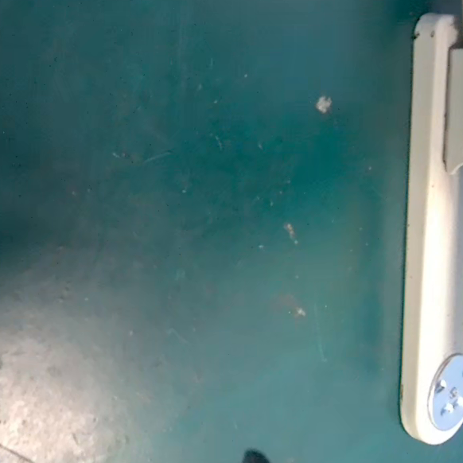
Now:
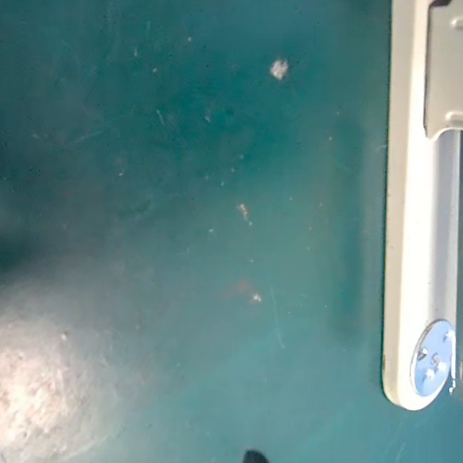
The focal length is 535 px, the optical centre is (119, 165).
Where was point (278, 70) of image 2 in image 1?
[323, 105]
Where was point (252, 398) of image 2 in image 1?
[295, 408]
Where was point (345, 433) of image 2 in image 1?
[382, 452]
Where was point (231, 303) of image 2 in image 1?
[277, 315]
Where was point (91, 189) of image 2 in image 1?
[158, 204]
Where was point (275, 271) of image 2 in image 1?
[318, 289]
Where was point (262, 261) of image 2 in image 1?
[305, 278]
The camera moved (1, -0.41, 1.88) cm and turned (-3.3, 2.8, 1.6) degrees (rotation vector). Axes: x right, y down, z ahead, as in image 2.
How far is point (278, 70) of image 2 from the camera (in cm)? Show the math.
Same point in image 1: (323, 105)
Lens distortion: small, but non-square pixels can throw off triangulation
Depth by eye ≈ 15.0 cm
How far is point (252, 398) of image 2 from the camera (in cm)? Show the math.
Same point in image 1: (295, 408)
Lens distortion: small, but non-square pixels can throw off triangulation
Depth by eye ≈ 16.6 cm
